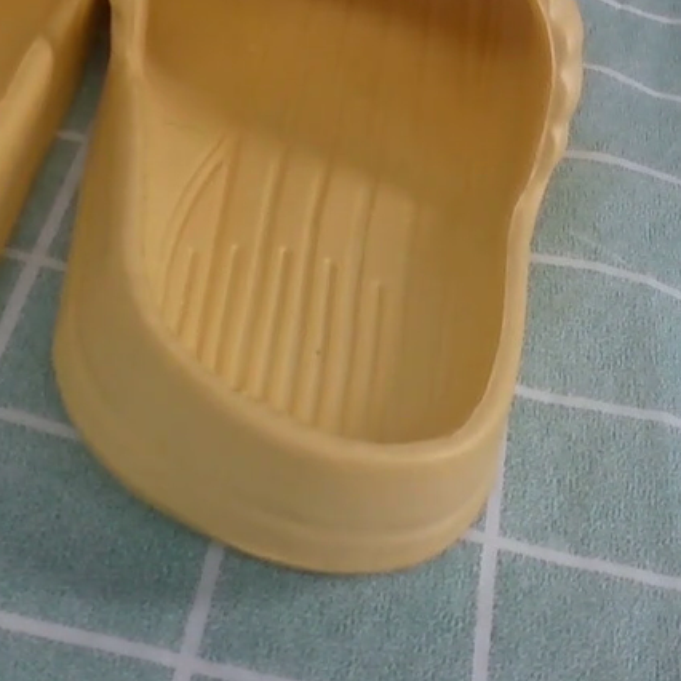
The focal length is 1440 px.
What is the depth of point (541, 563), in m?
0.257
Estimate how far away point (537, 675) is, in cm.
24.1
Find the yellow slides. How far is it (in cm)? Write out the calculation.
Position in the image: (283, 183)
Endpoints: (95, 132), (544, 199)
Span in pixels = sqrt((544 - 95)**2 + (199 - 132)**2) = 454 px
Actual span ~ 9.1 cm
Depth = focal length * actual span / span in pixels = 1440 * 9.1 / 454 = 28.9 cm
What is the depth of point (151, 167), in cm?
27.0
